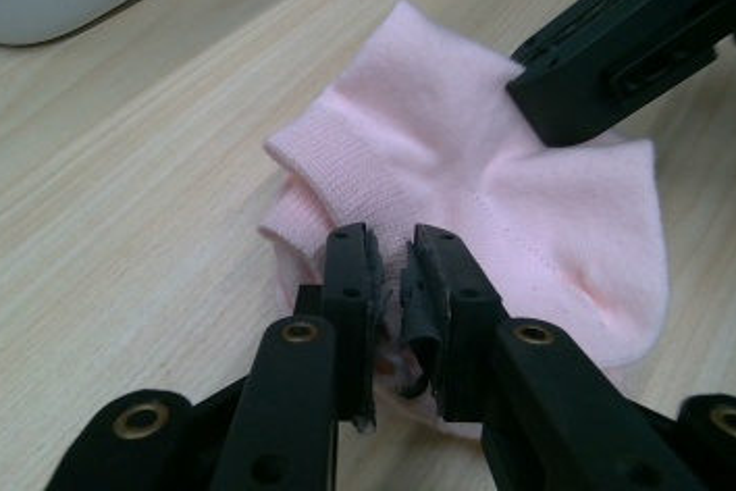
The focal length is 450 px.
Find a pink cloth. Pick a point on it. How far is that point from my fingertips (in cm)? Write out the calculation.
Where the fingertips would meet: pixel (392, 267), depth ≈ 11.2 cm
Pink cloth: pixel (414, 148), depth ≈ 10.5 cm
Forward = object depth - fingertip depth = 10.5 - 11.2 = -0.7 cm
Right of the fingertips ≈ 0.5 cm
Down from the fingertips ≈ -2.8 cm
Total distance = sqrt(forward^2 + right^2 + down^2) = sqrt((-0.7)^2 + 0.5^2 + (-2.8)^2) = 2.9 cm
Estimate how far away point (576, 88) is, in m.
0.107
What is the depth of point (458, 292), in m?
0.071
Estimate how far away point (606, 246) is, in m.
0.095
